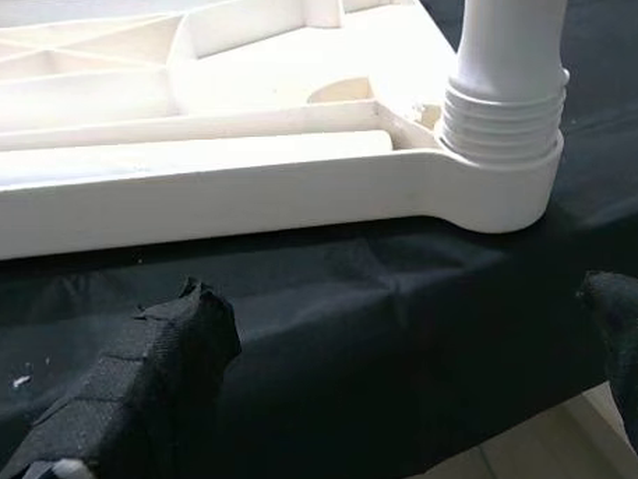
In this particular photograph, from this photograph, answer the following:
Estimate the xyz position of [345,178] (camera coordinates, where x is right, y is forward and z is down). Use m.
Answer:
(0.011, 0.224, -0.024)

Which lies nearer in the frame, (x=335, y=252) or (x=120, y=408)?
(x=120, y=408)

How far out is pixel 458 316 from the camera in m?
0.201

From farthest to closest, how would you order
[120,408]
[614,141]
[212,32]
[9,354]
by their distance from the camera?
[212,32] → [614,141] → [9,354] → [120,408]

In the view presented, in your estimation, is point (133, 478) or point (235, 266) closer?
point (133, 478)

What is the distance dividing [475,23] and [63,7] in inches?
13.85

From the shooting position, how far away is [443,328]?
199 millimetres

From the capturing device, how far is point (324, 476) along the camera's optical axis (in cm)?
20.6

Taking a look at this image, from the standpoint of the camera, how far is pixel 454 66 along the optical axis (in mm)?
215

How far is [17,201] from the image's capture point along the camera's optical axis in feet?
0.754

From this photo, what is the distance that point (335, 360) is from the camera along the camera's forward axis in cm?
19.2

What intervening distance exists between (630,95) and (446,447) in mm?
213

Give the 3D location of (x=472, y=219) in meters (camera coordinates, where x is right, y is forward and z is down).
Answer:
(0.061, 0.220, -0.008)

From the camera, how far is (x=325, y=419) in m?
0.196

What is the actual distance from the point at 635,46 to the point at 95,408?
1.269 ft

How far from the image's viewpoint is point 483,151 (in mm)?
206

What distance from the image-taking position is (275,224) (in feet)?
0.768

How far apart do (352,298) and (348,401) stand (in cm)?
3.6

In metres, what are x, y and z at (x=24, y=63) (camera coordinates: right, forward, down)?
(-0.171, 0.348, -0.102)

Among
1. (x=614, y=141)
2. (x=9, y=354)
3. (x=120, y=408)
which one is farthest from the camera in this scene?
(x=614, y=141)

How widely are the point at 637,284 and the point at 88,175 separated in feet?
0.691

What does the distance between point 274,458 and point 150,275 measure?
84 millimetres
